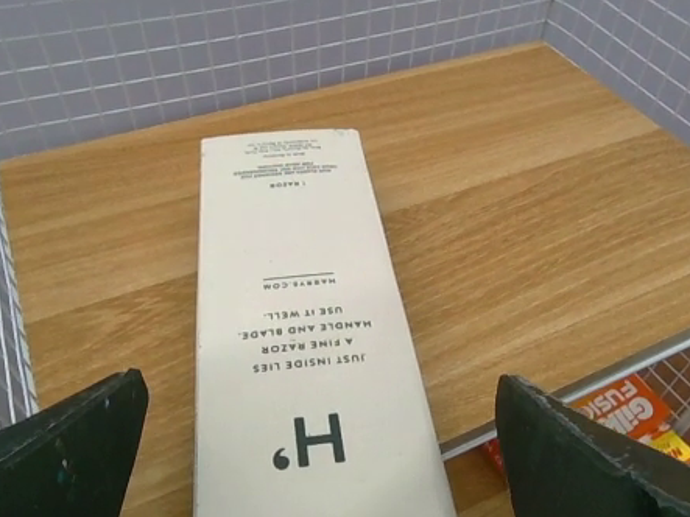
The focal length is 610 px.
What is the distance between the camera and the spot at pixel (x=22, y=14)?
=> 23.6 cm
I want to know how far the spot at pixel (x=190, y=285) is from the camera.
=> 21.3 cm
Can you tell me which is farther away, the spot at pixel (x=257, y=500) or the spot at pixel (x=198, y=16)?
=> the spot at pixel (x=198, y=16)
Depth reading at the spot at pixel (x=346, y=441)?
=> 13.8 cm
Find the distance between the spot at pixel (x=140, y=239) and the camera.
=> 22.7 cm
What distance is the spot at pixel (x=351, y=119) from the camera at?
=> 28.7 cm
